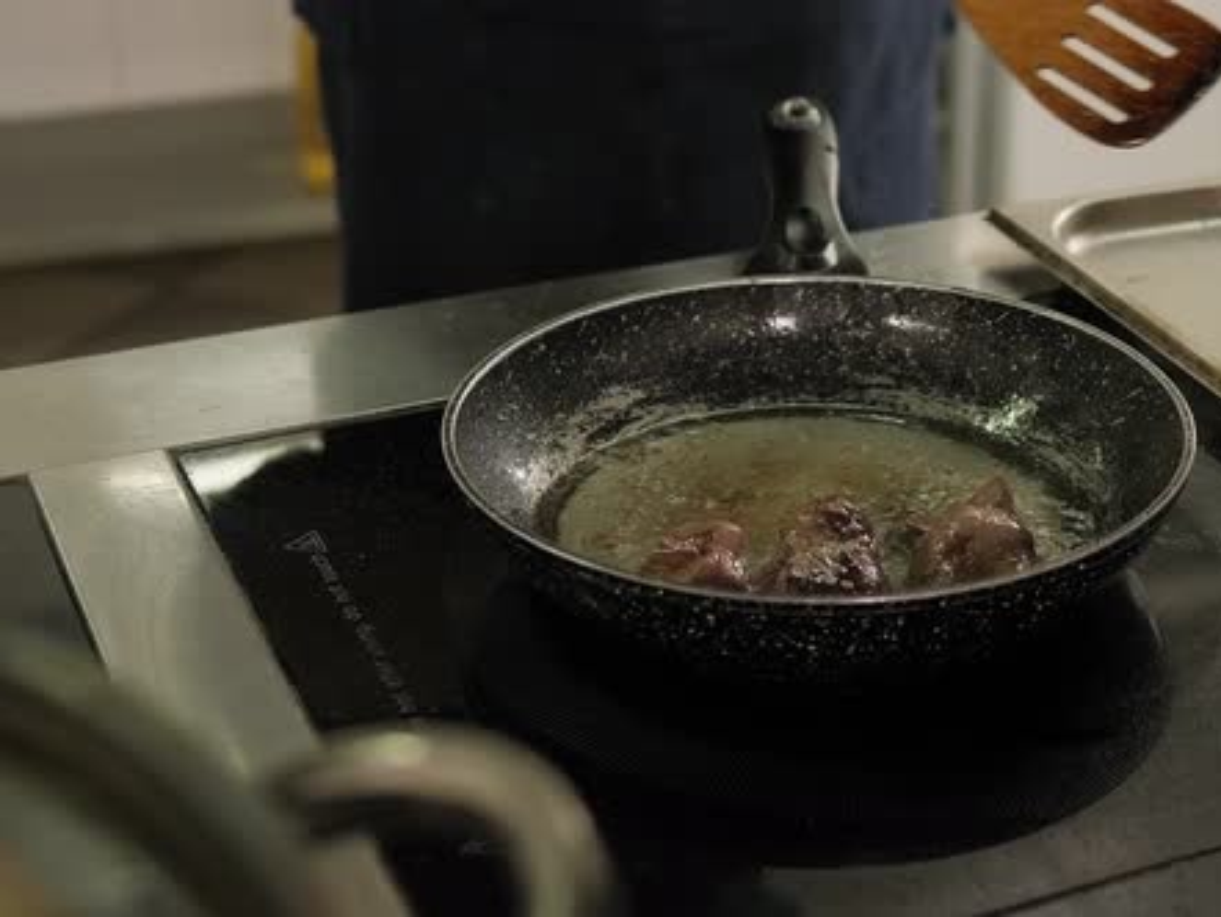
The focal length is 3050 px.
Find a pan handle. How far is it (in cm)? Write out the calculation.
Location: (805, 194)
Endpoints: (796, 98), (808, 272)
Apparent size = sqrt((808 - 796)^2 + (272 - 98)^2) = 174 px
True size ≈ 7.2 cm
Distance = focal length * true size / apparent size = 3050 * 7.2 / 174 = 126.2 cm
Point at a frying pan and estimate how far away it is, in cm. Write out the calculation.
Location: (819, 365)
Endpoints: (443, 421), (1194, 448)
Apparent size = sqrt((1194 - 443)^2 + (448 - 421)^2) = 751 px
True size ≈ 29.1 cm
Distance = focal length * true size / apparent size = 3050 * 29.1 / 751 = 118.2 cm
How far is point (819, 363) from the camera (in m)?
1.220
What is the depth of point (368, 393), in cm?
123.9
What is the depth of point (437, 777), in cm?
73.9
